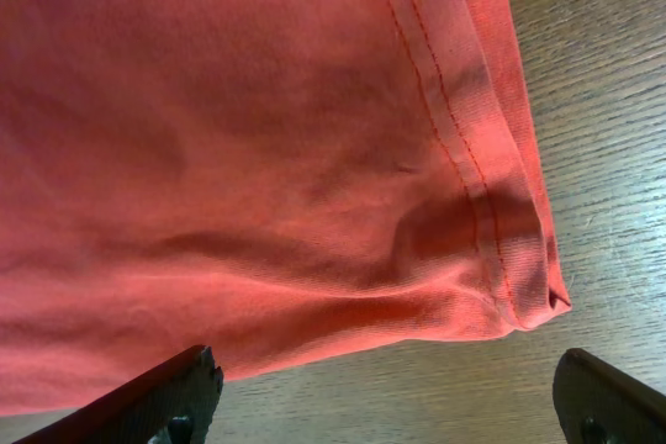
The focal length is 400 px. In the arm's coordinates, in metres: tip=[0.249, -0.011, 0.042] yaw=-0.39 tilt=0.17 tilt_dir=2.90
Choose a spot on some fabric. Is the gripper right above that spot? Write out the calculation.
Fabric: pixel (273, 202)
Going straight down, the gripper lands at: (409, 264)
Error right in the image ≈ -0.050 m
Error up in the image ≈ 0.016 m
Image right, in the arm's axes = (cos(yaw), sin(yaw)) = (cos(-0.39), sin(-0.39)) = (0.925, -0.380)
Image up, in the arm's axes = (-sin(yaw), cos(yaw)) = (0.380, 0.925)
Move = error right × image right + error up × image up = -0.050 × (0.925, -0.380) + 0.016 × (0.380, 0.925) = (-0.040, 0.034) m
Target = tip + move = (0.249, -0.011) + (-0.040, 0.034) = (0.209, 0.023) m
Length of the move = √((-0.040)² + 0.034²) = 0.052 m
Lined up (within 0.02 m)? 0.052 ≥ 0.02, so no
